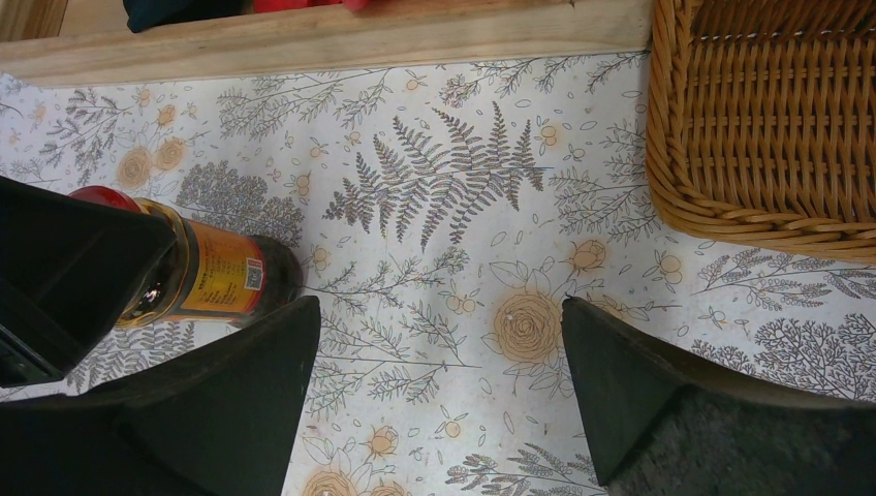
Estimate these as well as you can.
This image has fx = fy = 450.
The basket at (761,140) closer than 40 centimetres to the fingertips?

Yes

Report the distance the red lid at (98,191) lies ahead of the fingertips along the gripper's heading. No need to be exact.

7 centimetres

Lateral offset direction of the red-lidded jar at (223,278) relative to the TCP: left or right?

Left

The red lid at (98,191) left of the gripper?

Yes

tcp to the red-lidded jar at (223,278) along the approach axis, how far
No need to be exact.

6 centimetres

